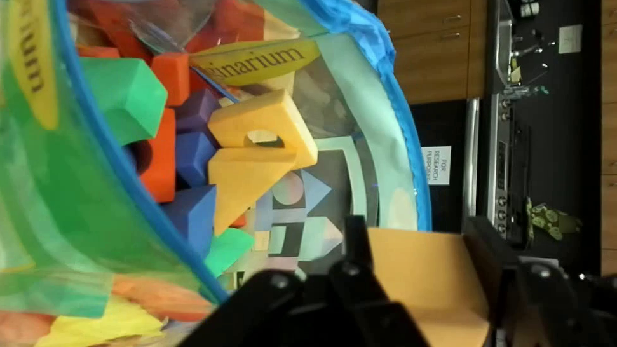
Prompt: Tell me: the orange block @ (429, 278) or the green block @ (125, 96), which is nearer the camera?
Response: orange block

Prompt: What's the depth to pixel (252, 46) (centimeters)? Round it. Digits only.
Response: 36

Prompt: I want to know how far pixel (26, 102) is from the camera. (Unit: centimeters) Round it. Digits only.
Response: 16

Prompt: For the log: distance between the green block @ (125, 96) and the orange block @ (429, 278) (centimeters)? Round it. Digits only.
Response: 21

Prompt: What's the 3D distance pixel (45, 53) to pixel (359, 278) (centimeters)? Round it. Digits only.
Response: 12

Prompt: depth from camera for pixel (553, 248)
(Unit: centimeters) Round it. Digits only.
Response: 249

